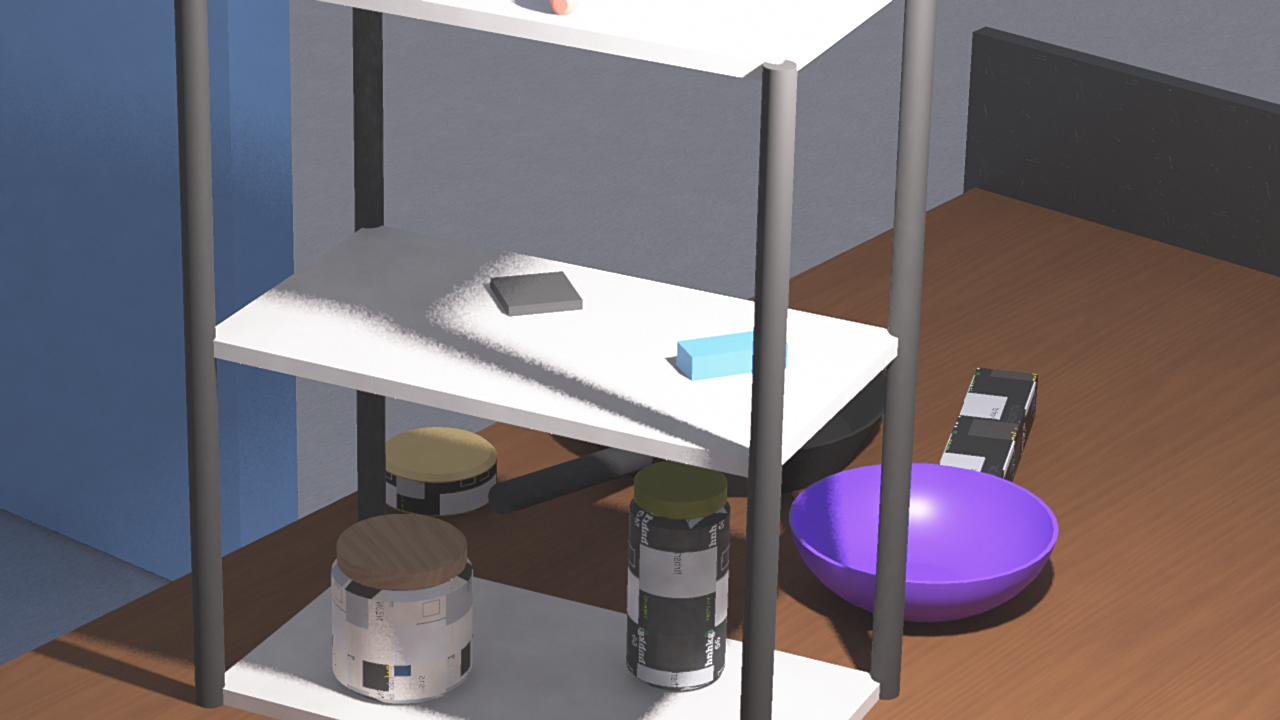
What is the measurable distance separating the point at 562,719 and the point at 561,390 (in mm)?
245

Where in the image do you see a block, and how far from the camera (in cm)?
(717, 356), 231.6 cm

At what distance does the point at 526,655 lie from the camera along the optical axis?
8.222 ft

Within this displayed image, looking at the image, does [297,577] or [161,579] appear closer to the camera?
[297,577]

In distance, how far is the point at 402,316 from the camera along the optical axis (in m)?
2.397

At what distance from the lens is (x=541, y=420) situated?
2.273 m

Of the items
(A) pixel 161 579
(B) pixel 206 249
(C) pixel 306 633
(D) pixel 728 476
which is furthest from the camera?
(A) pixel 161 579

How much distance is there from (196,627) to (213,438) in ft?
0.435

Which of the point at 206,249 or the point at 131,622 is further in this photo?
the point at 131,622

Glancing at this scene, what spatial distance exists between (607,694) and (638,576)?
0.266 feet

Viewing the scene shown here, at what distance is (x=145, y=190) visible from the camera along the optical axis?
4011mm

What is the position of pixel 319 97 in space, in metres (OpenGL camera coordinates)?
(-0.463, 0.379, -5.575)

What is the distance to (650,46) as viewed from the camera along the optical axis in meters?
2.148

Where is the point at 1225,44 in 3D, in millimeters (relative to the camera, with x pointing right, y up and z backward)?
(889, 479, -5866)

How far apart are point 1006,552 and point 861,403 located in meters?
0.250

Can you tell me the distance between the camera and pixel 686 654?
2450 millimetres

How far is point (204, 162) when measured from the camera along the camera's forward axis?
2.308 meters

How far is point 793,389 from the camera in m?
2.310
